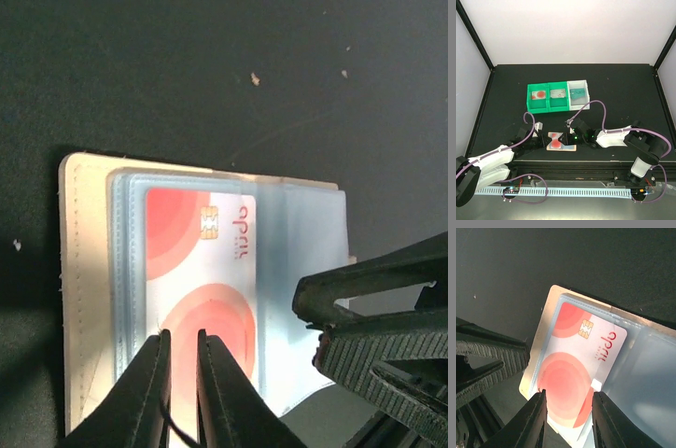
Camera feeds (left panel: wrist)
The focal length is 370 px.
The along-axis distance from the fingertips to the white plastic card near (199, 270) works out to 3 cm.
